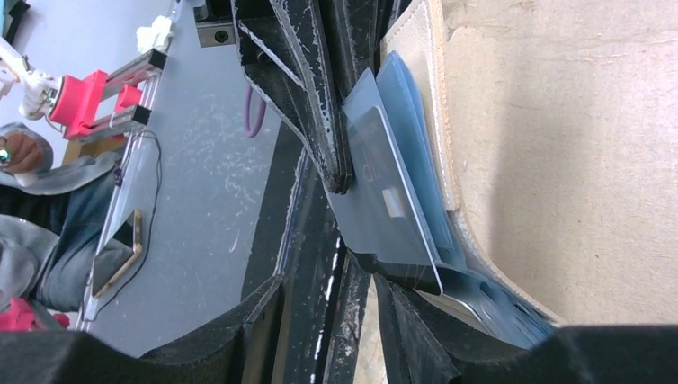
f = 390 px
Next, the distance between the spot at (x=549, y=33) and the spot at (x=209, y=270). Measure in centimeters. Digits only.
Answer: 37.5
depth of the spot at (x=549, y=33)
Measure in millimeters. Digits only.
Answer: 244
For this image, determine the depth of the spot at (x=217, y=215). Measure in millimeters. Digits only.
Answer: 444
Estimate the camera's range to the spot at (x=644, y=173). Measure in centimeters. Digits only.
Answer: 19.1
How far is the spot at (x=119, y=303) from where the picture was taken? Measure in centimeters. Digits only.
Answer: 56.3
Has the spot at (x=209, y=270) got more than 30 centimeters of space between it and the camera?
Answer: yes
